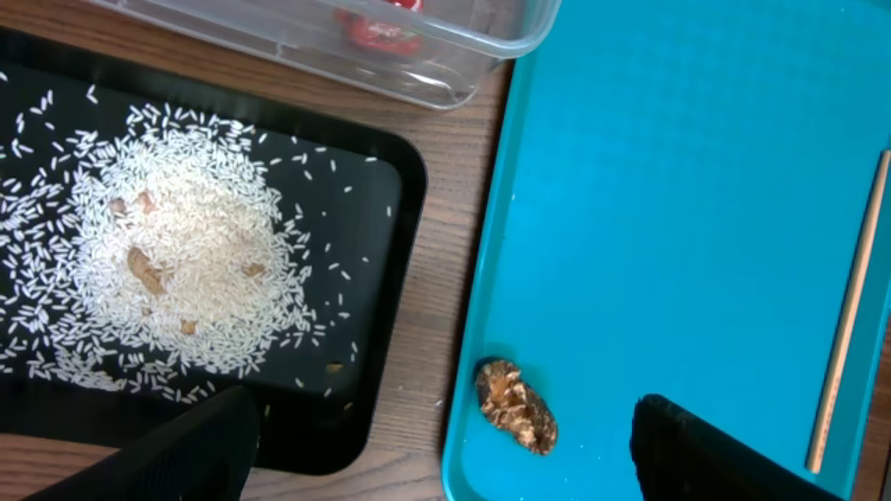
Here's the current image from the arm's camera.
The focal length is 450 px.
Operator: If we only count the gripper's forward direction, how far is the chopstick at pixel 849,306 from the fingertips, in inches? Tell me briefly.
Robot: About 8.2 in along the axis.
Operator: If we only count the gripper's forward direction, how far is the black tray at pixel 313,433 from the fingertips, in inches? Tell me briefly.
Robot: About 4.9 in along the axis.
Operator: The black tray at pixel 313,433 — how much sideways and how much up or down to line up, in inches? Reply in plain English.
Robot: 3.1 in to the left and 5.7 in down in the gripper frame.
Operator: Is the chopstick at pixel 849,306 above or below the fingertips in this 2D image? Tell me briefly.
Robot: In the 2D image, the chopstick at pixel 849,306 is above the fingertips.
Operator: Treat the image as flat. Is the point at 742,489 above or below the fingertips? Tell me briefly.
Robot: In the image, the point at 742,489 is below the fingertips.
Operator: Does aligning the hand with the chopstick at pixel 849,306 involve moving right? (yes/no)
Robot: yes
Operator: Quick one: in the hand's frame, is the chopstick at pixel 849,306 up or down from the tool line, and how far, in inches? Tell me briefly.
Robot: Move 4.3 in down.
